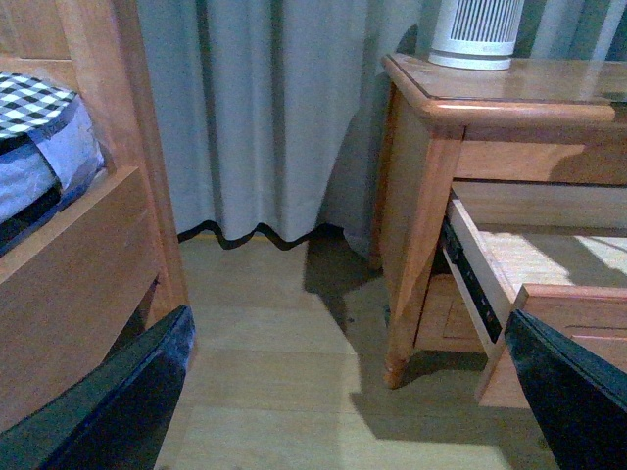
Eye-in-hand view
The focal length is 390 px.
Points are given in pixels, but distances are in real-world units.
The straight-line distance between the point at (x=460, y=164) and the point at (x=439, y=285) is 179 millimeters.
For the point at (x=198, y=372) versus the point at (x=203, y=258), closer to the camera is the point at (x=198, y=372).
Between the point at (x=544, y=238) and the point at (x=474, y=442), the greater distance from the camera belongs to the point at (x=474, y=442).
